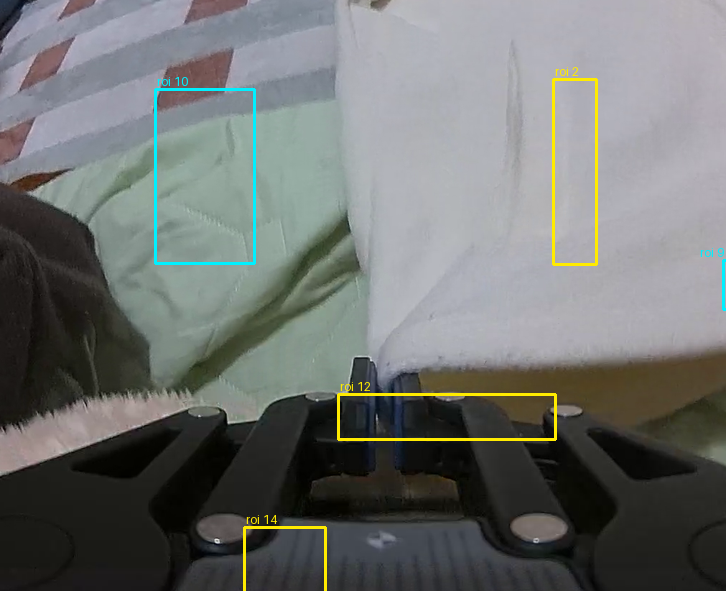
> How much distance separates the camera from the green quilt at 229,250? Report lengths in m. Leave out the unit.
0.295
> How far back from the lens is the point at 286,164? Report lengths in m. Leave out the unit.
0.317
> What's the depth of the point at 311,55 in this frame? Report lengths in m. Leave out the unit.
0.384
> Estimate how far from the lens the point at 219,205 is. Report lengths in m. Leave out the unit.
0.310
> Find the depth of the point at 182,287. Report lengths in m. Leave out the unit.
0.295
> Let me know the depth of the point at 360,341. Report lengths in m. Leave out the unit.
0.278
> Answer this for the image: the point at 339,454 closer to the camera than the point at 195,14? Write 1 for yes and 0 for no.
1
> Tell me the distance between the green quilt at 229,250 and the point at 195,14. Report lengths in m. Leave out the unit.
0.311
